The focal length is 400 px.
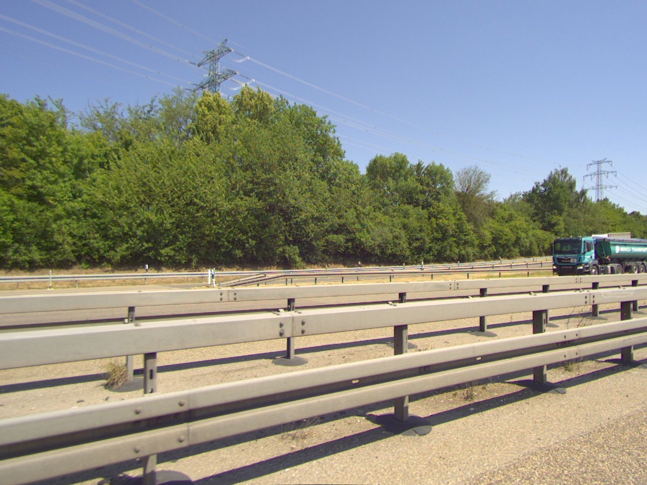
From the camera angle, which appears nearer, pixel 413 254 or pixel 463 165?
pixel 413 254

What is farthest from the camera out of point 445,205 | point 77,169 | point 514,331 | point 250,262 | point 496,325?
point 445,205

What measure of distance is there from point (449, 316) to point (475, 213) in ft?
206

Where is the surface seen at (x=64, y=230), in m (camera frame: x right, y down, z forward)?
(-18.25, -0.82, 28.05)

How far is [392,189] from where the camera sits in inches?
2150

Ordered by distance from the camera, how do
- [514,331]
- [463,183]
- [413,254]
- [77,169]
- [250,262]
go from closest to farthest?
[514,331] < [77,169] < [250,262] < [413,254] < [463,183]

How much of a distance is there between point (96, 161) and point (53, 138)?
13.1 feet

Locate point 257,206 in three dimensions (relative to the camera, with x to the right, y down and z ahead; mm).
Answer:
(-6689, -3554, 40579)

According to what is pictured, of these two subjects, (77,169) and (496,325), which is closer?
(496,325)

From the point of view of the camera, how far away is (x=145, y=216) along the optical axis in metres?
30.2

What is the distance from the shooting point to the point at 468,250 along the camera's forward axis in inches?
2207

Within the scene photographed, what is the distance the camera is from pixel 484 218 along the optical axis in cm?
6126

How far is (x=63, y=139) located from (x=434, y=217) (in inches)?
1688

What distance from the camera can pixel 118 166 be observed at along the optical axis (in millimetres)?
29543

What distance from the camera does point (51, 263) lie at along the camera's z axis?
27579 mm

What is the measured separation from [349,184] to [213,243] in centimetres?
1761

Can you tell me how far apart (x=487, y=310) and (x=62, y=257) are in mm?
31309

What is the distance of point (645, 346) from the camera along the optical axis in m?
6.22

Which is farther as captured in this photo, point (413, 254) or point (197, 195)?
point (413, 254)

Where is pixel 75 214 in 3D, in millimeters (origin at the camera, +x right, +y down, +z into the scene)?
(-17862, -1949, 28729)

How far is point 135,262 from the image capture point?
31.0m

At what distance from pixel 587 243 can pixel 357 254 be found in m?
22.5

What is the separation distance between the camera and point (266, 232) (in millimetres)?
36470
